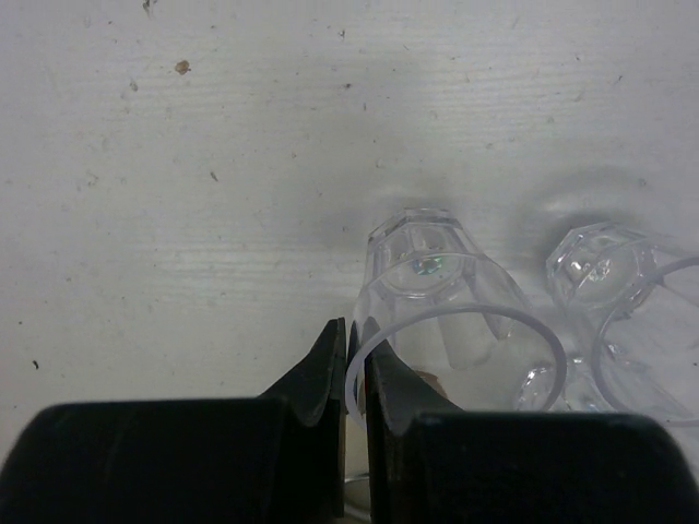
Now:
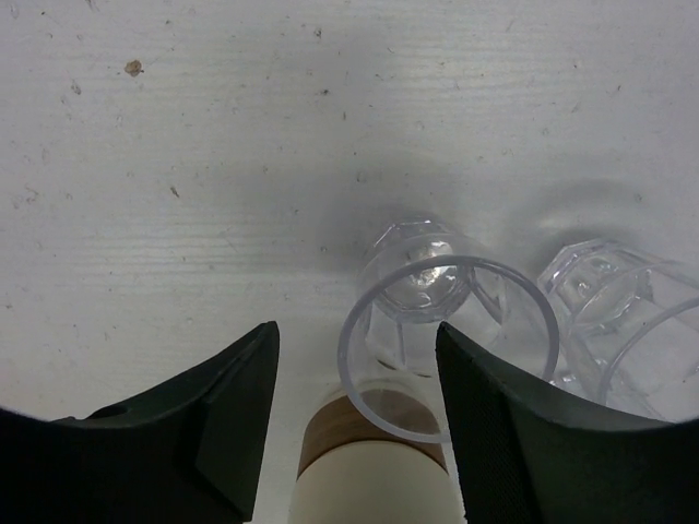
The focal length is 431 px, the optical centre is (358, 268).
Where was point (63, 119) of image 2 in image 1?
[122, 112]
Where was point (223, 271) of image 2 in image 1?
[254, 249]
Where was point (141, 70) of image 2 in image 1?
[188, 69]
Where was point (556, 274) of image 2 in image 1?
[562, 256]
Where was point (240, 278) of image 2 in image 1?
[270, 256]
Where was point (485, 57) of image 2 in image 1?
[492, 52]
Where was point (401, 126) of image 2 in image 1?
[416, 115]
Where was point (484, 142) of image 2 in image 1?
[493, 130]
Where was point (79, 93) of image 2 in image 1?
[136, 89]
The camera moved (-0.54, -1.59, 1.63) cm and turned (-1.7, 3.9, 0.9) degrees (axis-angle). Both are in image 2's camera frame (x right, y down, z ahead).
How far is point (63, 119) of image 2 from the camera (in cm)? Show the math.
Same point in image 1: (122, 112)
Lens distortion: small
Corrected for the turn = (122, 112) rotated by (1.7, -3.9, -0.9) degrees = (77, 95)
Parallax in y = 95 - 119 = -24 px
Pixels from centre = 95 - 268 = -173 px
Depth = (focal length × move down - pixels from centre × move ahead) / parallax = (431 × (-1.59) - (-173) × 1.63) / (-24) = (-685.29 - (-281.99)) / (-24) = -403.3 / (-24) = 16.8 cm
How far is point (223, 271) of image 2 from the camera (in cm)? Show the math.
Same point in image 1: (254, 249)
Lens distortion: small
Corrected for the turn = (254, 249) rotated by (1.7, -3.9, -0.9) degrees = (222, 238)
Parallax in y = 238 - 271 = -33 px
Pixels from centre = 238 - 268 = -30 px
Depth = (focal length × move down - pixels from centre × move ahead) / parallax = (431 × (-1.59) - (-30) × 1.63) / (-33) = (-685.29 - (-48.9)) / (-33) = -636.39 / (-33) = 19.3 cm
